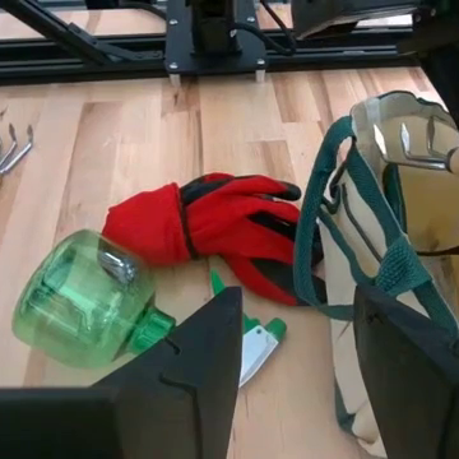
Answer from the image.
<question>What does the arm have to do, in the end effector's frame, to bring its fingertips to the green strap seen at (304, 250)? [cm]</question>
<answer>right by 1.7, down by 5.0 and forward by 15.2</answer>
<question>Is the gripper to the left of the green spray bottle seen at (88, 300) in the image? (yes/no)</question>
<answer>No</answer>
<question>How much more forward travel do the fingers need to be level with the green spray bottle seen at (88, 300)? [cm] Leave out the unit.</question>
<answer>13.4</answer>
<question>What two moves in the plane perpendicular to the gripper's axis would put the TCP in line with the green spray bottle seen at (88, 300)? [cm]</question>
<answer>left by 12.0 and down by 7.7</answer>
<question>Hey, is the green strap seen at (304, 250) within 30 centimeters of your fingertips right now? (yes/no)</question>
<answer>Yes</answer>
